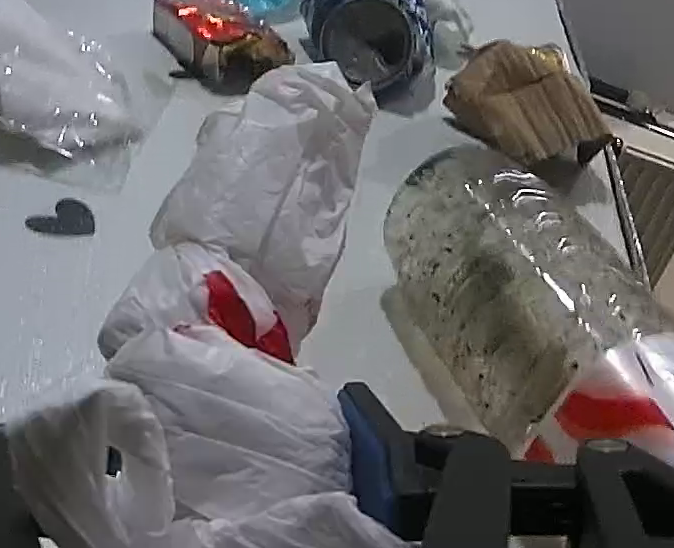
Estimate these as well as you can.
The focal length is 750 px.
### Report the depth value at the point at (249, 249). In mm, please.
148

### Camera distance of the white bag located at (224, 455) (mm)?
116

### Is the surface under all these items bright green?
No, it's white.

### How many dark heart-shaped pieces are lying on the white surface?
There is one dark heart-shaped piece.

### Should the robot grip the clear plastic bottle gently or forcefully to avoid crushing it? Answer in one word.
Gently

### Tell me how far into the scene the point at (601, 542) sits, measured from the camera. In mm, please.
80

### Give the depth of the point at (141, 1) relative to the camera. In mm, please.
485

